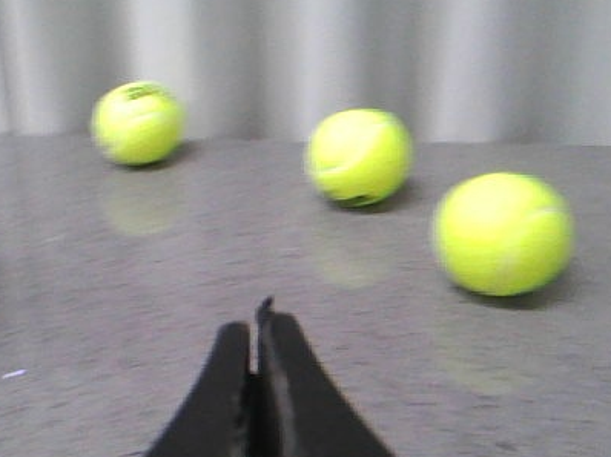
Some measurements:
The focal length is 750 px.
**Out of the surface at [450, 373] and the surface at [435, 229], which is closer in?**
the surface at [450, 373]

**Out of the surface at [29, 227] and the surface at [338, 282], which is closer in?**
the surface at [338, 282]

**distance camera the surface at [301, 178]**
58.5 cm

**The surface at [52, 37] is less than 30 cm from camera, true? (Y/N)**
N

**Quick check: how far is the surface at [338, 282] from the surface at [29, 227]?**
22.1 cm

**Checking: how far is the surface at [34, 22] from my camera right now?**
63.8 cm

**If I drew a straight line from the surface at [450, 373] to the surface at [34, 22], how long would it be?**
47.5 cm

